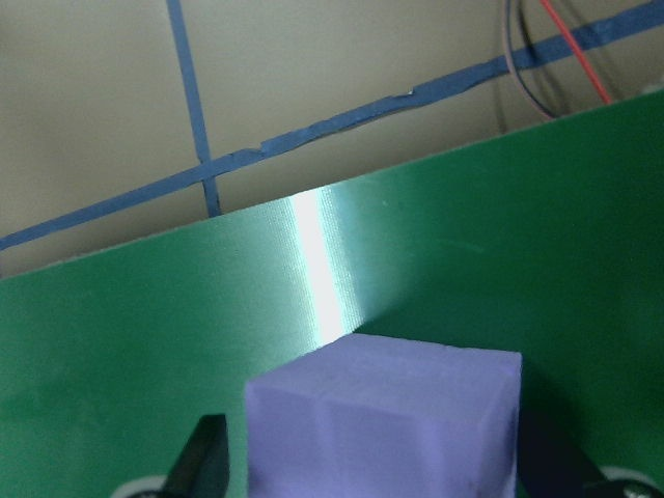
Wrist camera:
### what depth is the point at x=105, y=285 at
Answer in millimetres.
233 millimetres

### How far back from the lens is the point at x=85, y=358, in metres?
0.244 metres

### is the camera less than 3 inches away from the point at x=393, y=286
no

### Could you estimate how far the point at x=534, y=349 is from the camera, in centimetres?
14.7 centimetres

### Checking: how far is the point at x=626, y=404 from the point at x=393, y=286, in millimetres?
76 millimetres

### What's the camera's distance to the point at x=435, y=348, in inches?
6.2 inches

